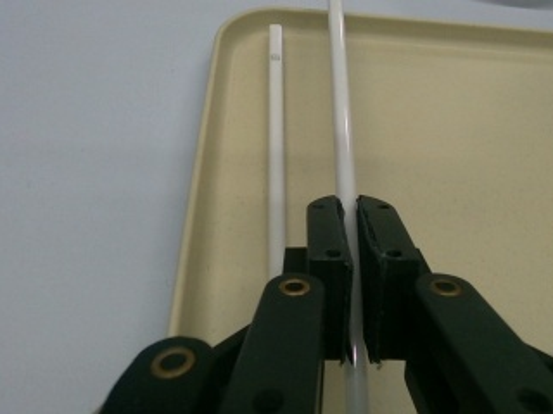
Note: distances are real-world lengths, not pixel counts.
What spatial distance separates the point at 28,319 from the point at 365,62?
7.41 inches

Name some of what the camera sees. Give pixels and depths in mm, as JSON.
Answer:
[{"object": "beige tray", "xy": [503, 173], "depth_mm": 163}]

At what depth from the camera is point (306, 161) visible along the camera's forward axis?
161 millimetres

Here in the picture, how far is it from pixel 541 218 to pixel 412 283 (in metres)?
0.12

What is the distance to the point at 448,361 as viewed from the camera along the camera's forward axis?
0.05 metres

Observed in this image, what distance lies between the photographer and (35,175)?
0.503 feet

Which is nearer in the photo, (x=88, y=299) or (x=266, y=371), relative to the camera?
(x=266, y=371)

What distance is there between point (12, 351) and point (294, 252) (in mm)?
92

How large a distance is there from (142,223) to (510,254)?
142 mm

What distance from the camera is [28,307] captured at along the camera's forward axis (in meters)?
0.12

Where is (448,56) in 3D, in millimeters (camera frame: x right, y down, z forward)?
(101, -89, 211)

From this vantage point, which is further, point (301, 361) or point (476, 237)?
point (476, 237)

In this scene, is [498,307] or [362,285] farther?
[498,307]

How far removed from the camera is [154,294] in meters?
0.13

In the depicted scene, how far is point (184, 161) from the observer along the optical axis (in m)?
0.16

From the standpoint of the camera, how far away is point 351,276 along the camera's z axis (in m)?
0.08

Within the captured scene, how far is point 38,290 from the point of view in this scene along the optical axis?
12.7 cm

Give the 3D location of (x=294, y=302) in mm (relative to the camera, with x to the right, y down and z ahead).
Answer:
(3, 17, 65)
